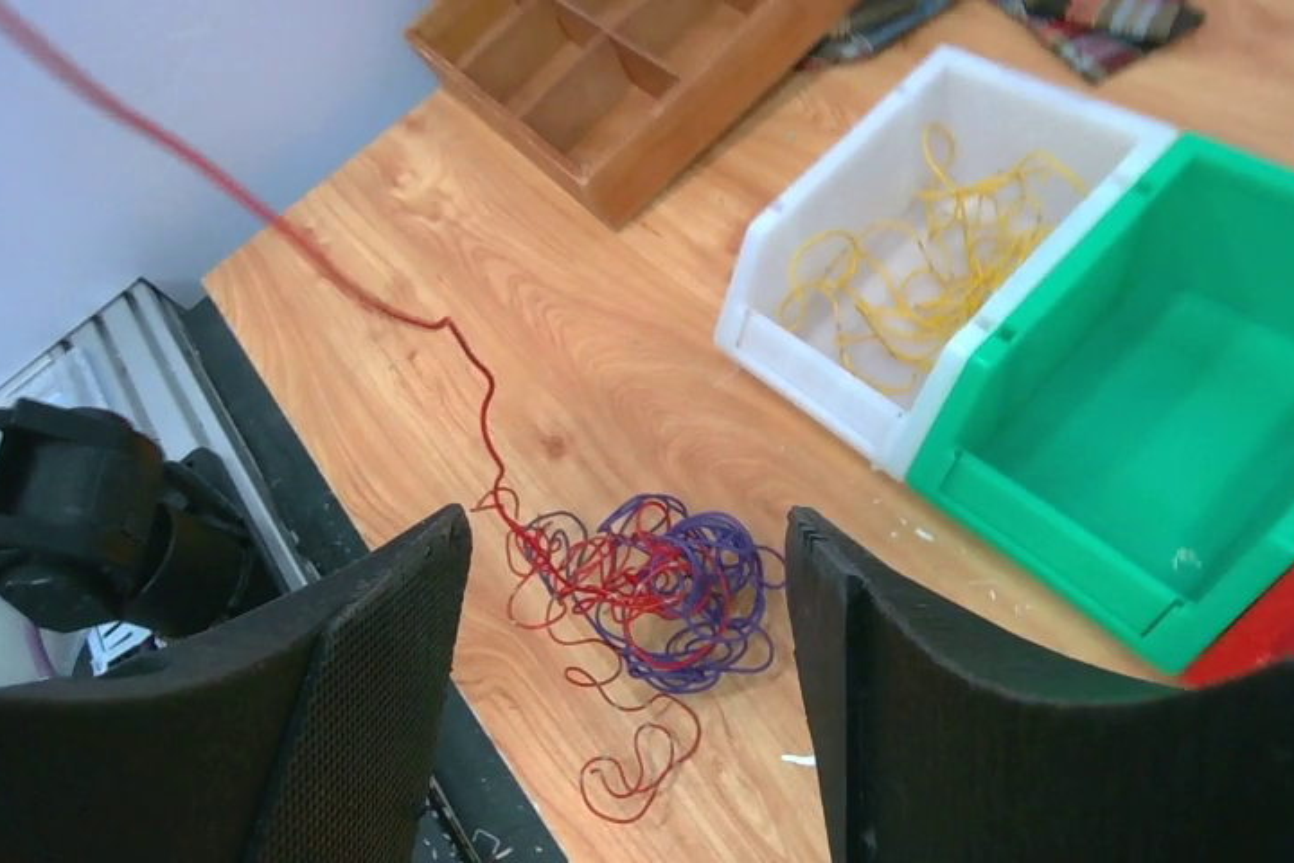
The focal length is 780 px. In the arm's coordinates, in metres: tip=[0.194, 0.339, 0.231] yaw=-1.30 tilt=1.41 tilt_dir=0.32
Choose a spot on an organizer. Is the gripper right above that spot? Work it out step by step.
Organizer: at (1192, 387)
Where the gripper would land: (779, 726)
Offset right in the image ≈ 0.197 m
Offset up in the image ≈ 0.135 m
Image right, in the arm's axes = (cos(yaw), sin(yaw)) = (cos(-1.30), sin(-1.30)) = (0.267, -0.964)
Image up, in the arm's axes = (-sin(yaw), cos(yaw)) = (0.964, 0.267)
Move = offset right × image right + offset up × image up = 0.197 × (0.267, -0.964) + 0.135 × (0.964, 0.267) = (0.183, -0.154) m
Goal = tip + move = (0.194, 0.339) + (0.183, -0.154) = (0.377, 0.185) m
Distance to move = √(0.183² + (-0.154)²) = 0.239 m
Lined up (within 0.02 m)? 0.239 ≥ 0.02, so no
